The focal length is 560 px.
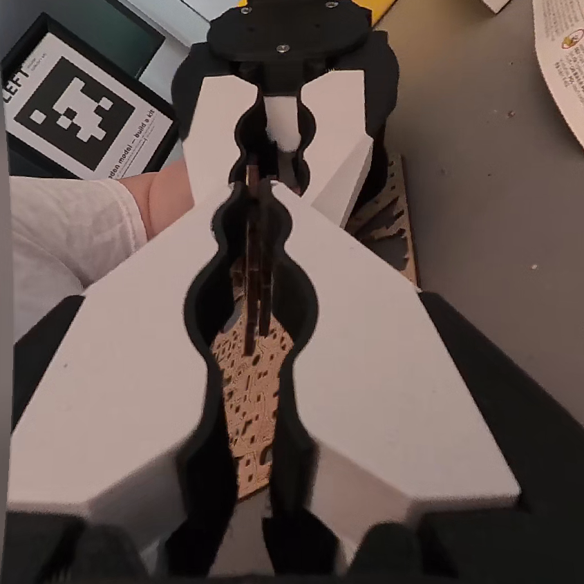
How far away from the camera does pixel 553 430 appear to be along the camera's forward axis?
0.077 metres

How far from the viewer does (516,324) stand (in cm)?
18.6

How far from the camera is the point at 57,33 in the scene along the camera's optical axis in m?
0.903

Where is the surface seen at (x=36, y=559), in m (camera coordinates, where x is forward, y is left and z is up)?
(0.060, 0.027, -0.028)

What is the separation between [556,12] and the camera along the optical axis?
0.237 meters

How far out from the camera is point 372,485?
2.73 inches

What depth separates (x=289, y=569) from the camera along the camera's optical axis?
215 mm

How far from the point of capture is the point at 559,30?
22.0 centimetres

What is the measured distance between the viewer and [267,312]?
0.166m

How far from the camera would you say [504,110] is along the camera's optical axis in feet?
0.836

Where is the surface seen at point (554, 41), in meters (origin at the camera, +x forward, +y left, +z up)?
(0.217, -0.102, 0.100)
